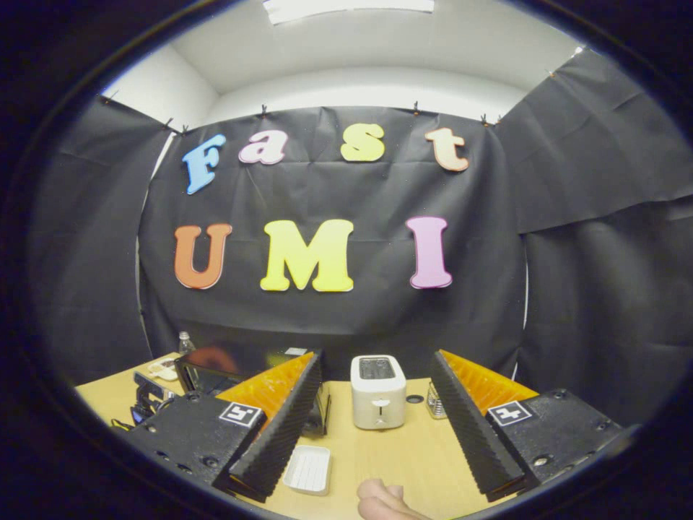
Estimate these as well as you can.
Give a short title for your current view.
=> Gripper Over a Tabletop Workspace
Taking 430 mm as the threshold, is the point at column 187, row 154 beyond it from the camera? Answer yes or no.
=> yes
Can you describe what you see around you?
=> My two gripper jaws, black with orange parts, reach over a light wooden table holding a white appliance, a white tray and some other items. Behind it hangs a black curtain decorated with colorful letters, and part of a hand shows at the bottom of the view.
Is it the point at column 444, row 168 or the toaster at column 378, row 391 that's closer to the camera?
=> Going with the toaster at column 378, row 391.
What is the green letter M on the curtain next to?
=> The M is yellow, between the U and I.
